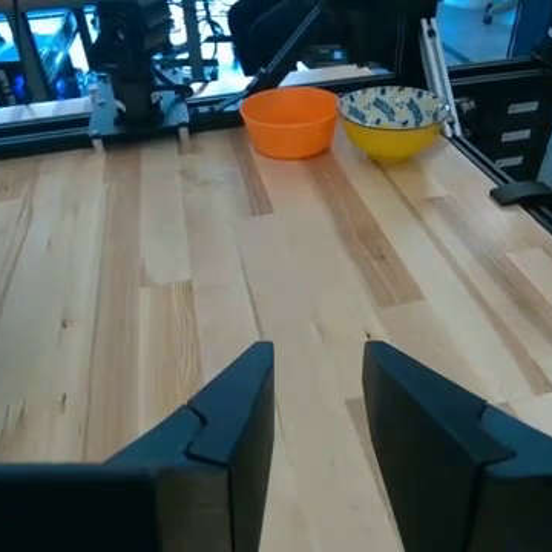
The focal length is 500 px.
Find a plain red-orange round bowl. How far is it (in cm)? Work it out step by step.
Position in the image: (278, 138)
Edges: (246, 123), (335, 123)
Size in pixels = 335 - 246 = 89 px
Actual size ≈ 10.1 cm
Depth = focal length × actual size / size in pixels = 500 × 10.1 / 89 = 56.7 cm
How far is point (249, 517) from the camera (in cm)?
7.3
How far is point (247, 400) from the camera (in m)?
0.07
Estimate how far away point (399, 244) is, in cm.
44.2
